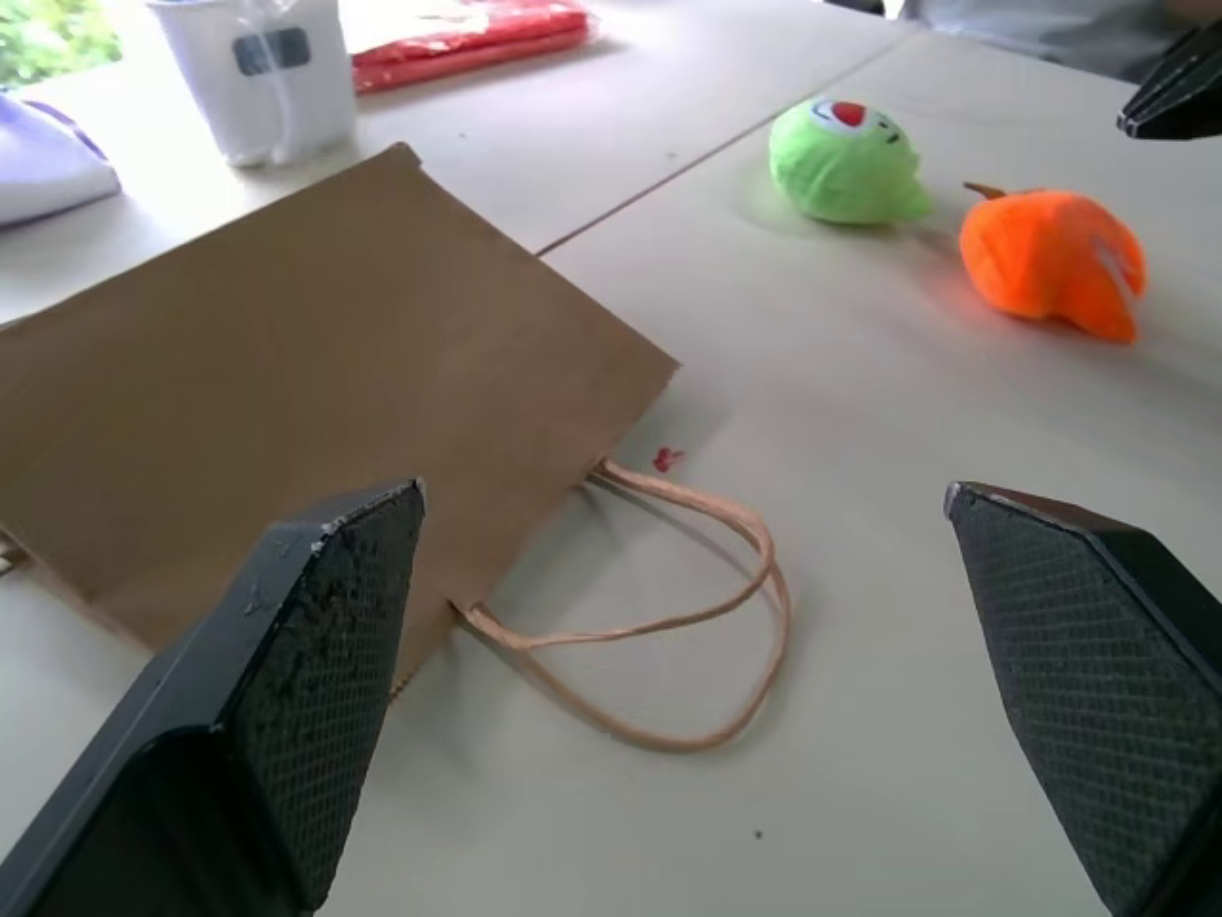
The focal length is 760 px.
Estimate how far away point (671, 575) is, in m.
0.26
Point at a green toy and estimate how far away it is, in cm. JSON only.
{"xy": [848, 161], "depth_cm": 38.5}
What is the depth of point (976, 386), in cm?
33.6
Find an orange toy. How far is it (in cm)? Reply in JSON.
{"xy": [1053, 262], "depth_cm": 33.8}
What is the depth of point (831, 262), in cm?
40.2
